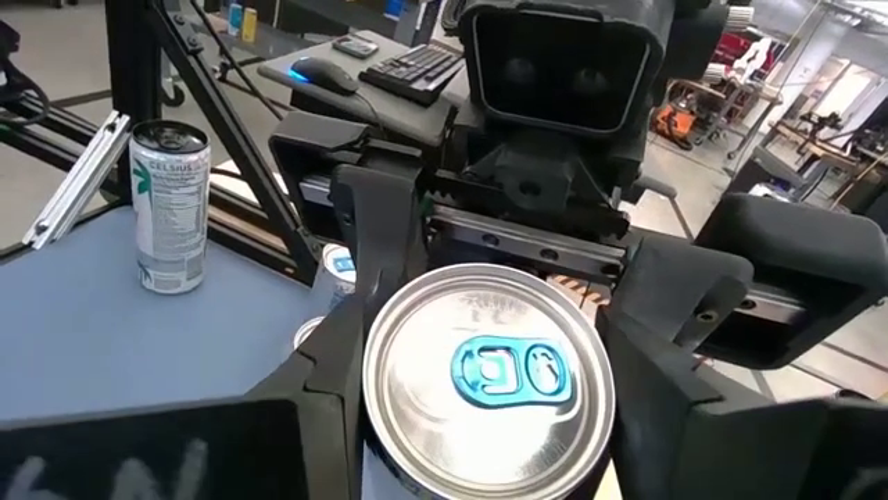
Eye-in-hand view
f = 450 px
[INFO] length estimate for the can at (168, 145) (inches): 6
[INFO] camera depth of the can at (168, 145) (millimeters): 353
